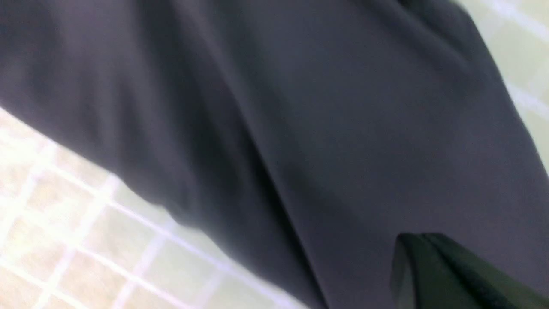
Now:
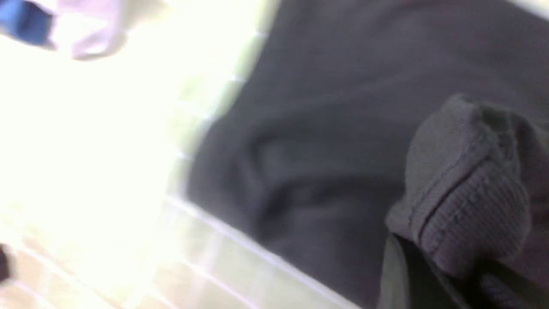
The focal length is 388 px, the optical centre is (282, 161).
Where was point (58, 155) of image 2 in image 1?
out of view
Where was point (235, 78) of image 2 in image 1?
out of view
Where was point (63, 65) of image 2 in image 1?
out of view
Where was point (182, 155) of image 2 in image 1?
out of view
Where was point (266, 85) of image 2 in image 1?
out of view
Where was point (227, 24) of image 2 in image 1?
out of view
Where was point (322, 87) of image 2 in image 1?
out of view
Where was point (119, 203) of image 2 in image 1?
out of view
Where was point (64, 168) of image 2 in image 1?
out of view
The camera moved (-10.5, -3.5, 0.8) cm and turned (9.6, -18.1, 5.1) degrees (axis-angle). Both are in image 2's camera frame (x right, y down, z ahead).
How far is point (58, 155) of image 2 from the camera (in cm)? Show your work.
In image 1: out of view, so can't triangulate
Depth ≈ 37.9 cm
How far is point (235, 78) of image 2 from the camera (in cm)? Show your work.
In image 1: out of view, so can't triangulate
Depth ≈ 31.2 cm
